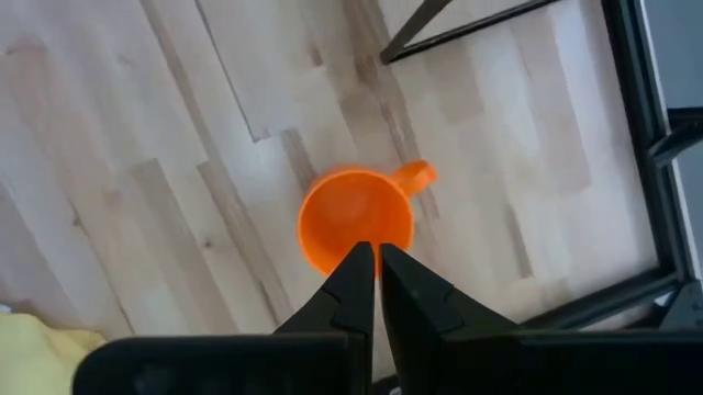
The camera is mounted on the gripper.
In this photo, is the handle at 415,175 on the left or the right side of the gripper?
1: right
2: left

1

how far and which way, in camera directions (left/right, up/down, forward/back), is the bright orange mug at 355,209 from the handle at 415,175?
1: left by 45mm, down by 29mm, forward by 72mm
2: right by 45mm, down by 29mm, forward by 72mm
3: right by 45mm, up by 29mm, forward by 72mm
4: left by 45mm, up by 29mm, forward by 72mm

1

